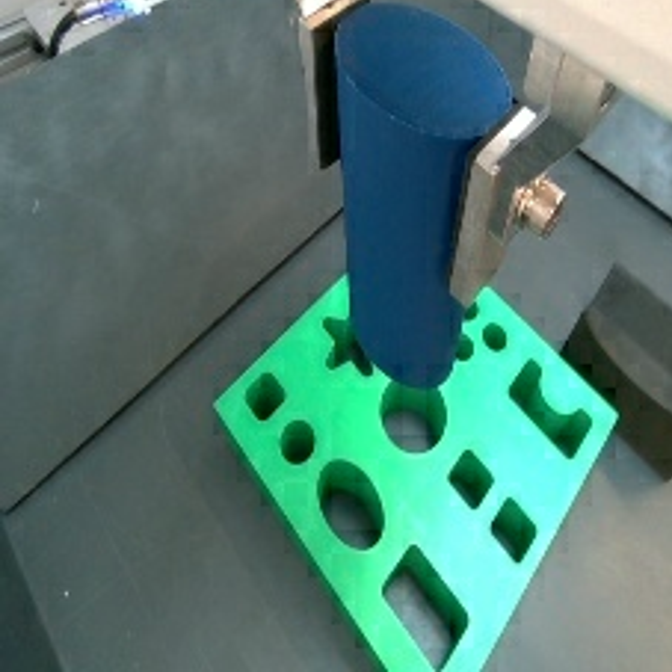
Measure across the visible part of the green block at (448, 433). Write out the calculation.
Real size ≈ 23.1 cm
Endpoints: (317, 565), (541, 341)
Size in pixels = √((541 − 317)² + (565 − 341)²) = 317 px
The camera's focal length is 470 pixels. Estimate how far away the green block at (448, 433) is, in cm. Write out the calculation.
Depth = focal length × real size / size in pixels = 470 × 23.1 / 317 = 34.2 cm
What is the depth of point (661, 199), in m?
0.561
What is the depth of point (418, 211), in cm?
13.9
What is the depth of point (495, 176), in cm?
11.6
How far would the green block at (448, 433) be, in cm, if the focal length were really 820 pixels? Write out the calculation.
Depth = focal length × real size / size in pixels = 820 × 23.1 / 317 = 59.8 cm
